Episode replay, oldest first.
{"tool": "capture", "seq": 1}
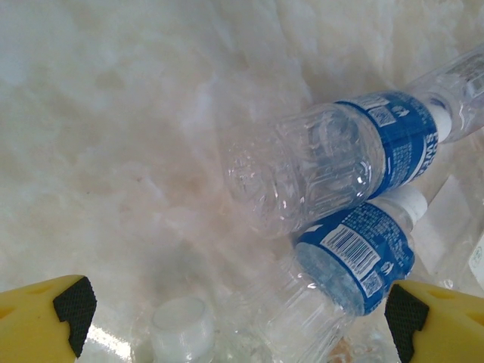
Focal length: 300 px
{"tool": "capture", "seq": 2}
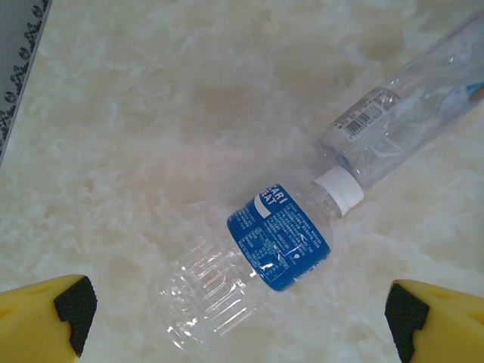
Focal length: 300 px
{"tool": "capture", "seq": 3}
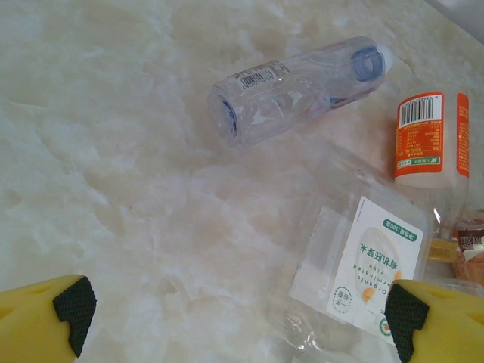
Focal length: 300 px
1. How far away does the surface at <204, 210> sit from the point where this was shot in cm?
I'd estimate 23.4 cm.
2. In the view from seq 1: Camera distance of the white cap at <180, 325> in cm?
14.9 cm, roughly.
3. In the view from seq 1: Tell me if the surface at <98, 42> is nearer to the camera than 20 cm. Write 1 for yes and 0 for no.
1
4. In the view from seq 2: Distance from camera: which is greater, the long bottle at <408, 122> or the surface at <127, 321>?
the surface at <127, 321>
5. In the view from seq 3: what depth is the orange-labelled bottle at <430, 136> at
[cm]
The orange-labelled bottle at <430, 136> sits about 25.7 cm away.
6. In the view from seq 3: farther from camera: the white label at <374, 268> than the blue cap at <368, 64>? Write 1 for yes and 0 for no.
0
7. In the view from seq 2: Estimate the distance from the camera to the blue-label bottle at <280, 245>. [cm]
Estimated at 18.3 cm.
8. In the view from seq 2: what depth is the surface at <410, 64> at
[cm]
I'd estimate 24.8 cm.
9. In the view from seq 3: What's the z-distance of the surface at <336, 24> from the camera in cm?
Somewhere near 32.6 cm.
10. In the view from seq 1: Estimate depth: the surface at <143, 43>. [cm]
Approximately 16.1 cm.
